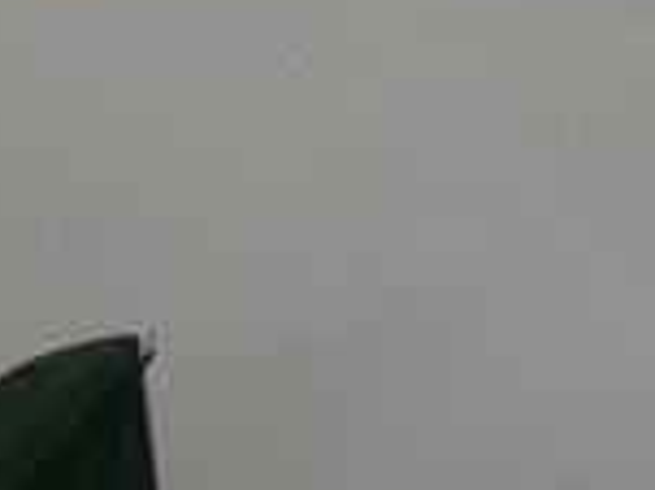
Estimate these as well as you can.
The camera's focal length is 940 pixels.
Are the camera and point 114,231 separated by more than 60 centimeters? no
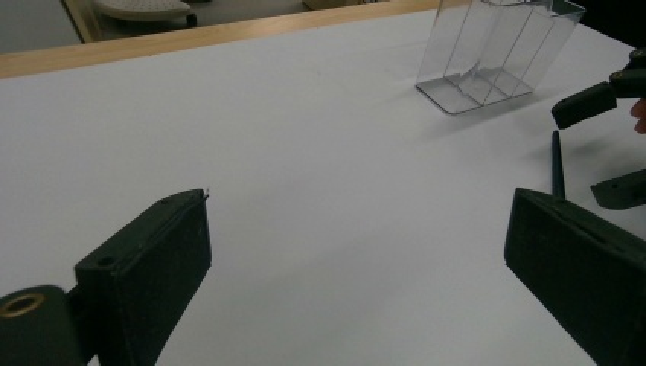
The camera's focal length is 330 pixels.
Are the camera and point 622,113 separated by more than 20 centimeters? yes
